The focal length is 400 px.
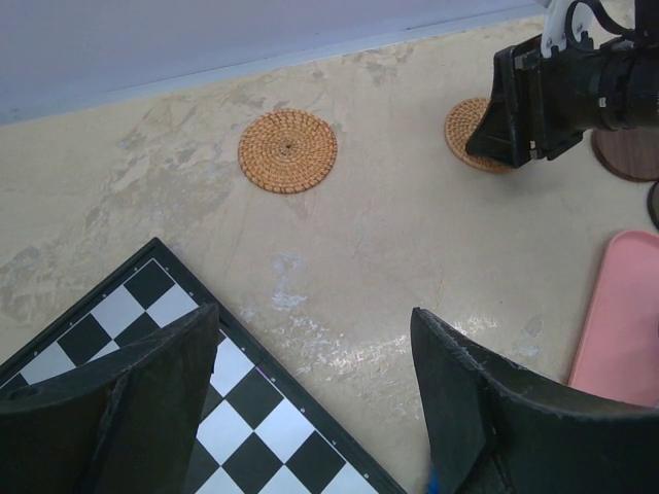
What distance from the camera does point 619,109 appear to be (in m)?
0.282

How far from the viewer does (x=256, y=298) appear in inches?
15.10

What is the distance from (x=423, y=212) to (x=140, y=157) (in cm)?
31.3

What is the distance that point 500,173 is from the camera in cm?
43.4

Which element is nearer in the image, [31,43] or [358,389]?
[358,389]

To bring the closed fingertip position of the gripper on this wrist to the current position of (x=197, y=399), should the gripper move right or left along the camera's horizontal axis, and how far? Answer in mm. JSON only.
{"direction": "left", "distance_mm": 34}

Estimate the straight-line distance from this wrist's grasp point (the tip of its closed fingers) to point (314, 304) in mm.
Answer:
236

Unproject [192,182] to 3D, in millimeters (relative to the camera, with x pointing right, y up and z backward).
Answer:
(-154, 72, -427)

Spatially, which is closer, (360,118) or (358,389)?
(358,389)

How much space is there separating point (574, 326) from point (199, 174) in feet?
1.335

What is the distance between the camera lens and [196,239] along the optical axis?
0.405 m

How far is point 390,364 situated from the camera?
1.193 feet

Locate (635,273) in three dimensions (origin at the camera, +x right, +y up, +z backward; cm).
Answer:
(29.8, -2.3, -39.4)

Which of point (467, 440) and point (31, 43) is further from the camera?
point (31, 43)

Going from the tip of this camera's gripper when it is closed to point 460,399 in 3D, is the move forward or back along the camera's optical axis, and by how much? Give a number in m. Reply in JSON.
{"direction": "back", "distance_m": 0.057}

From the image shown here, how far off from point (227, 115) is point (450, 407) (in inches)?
17.18

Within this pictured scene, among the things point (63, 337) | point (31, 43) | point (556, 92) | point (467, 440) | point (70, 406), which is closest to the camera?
point (70, 406)

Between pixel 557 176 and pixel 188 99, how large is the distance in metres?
0.426

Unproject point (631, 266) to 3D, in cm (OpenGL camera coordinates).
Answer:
(29.5, -1.6, -39.6)

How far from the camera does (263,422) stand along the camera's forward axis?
0.326 meters

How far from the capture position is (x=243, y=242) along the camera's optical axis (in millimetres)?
404

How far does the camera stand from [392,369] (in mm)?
362

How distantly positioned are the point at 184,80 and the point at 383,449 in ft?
1.515

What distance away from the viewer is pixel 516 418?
0.065 metres

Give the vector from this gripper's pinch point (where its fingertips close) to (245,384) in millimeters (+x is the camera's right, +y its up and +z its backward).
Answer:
(-68, -88, -188)

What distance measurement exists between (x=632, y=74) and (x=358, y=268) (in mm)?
258

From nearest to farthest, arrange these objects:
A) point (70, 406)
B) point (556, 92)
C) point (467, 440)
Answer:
point (70, 406), point (467, 440), point (556, 92)
